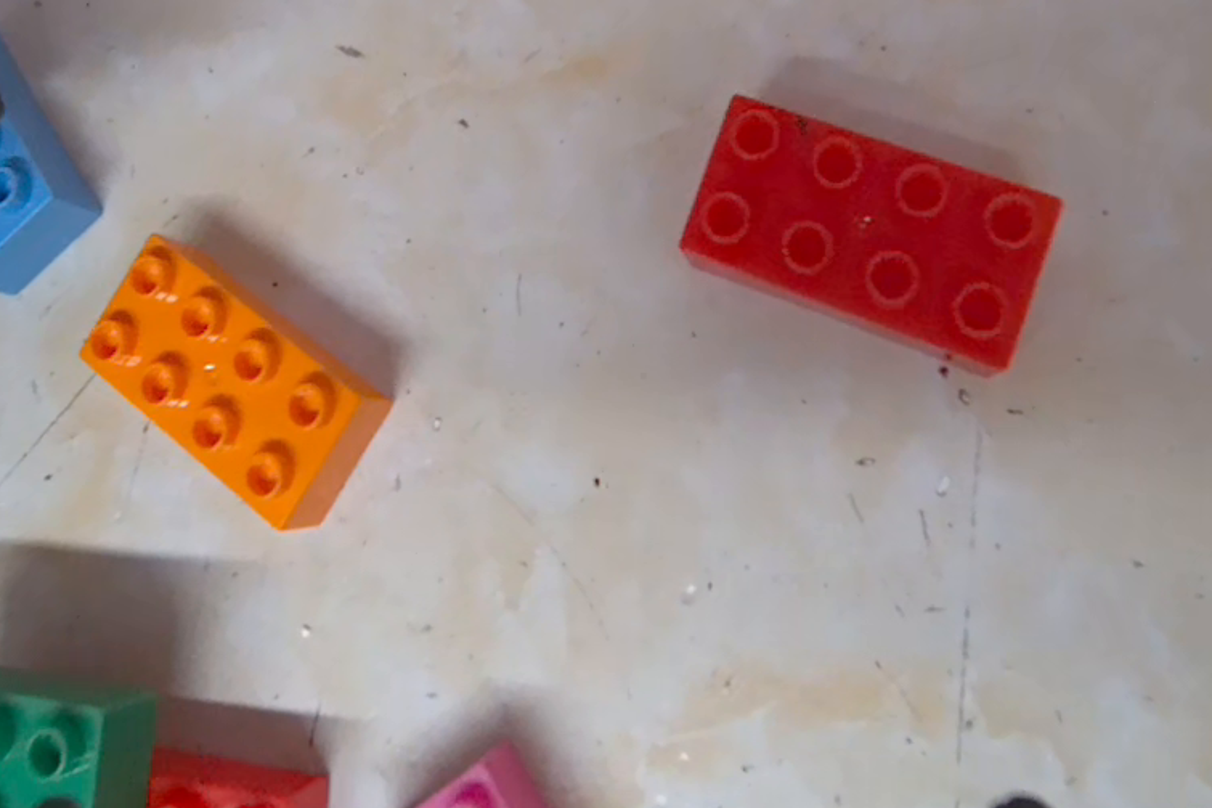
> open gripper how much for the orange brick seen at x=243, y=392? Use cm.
About 3.2 cm across.
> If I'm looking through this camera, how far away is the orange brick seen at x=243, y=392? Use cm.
Maybe 24.0 cm.
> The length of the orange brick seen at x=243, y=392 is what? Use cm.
I'd put the orange brick seen at x=243, y=392 at 6.9 cm.
